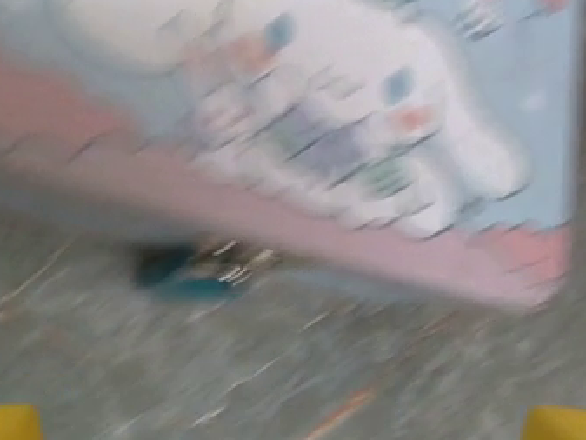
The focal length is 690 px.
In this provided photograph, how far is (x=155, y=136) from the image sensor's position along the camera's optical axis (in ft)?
0.438

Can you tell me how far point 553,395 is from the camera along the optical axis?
296 millimetres

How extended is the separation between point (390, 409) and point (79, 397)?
11.2 cm

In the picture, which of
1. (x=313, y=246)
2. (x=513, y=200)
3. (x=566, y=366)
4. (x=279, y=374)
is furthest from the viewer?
(x=566, y=366)

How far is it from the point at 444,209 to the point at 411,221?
1.2 cm

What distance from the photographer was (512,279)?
18.2 centimetres

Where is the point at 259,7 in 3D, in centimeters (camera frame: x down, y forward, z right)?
(-4.7, 14.9, -0.7)

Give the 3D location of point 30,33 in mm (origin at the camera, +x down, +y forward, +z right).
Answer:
(-34, 123, -49)

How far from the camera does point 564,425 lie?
0.085 metres

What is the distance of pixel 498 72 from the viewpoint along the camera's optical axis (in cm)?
18.9

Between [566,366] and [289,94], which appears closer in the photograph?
[289,94]

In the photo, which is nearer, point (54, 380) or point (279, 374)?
point (54, 380)

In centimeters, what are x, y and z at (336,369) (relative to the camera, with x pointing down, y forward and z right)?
(5.1, 24.0, 1.5)

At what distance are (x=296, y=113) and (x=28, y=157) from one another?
0.192 ft

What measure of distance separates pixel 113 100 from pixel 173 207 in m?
0.024

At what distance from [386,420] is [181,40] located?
16.5cm

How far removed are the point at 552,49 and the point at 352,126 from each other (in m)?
0.082

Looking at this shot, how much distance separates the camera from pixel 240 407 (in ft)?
0.720

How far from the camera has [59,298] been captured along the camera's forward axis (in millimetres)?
193

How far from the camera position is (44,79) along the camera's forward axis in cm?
12.3

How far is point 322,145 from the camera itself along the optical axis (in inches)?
6.08

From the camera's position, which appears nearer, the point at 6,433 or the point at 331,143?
the point at 6,433

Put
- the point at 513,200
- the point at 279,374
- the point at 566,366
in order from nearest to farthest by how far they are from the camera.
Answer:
the point at 513,200 → the point at 279,374 → the point at 566,366
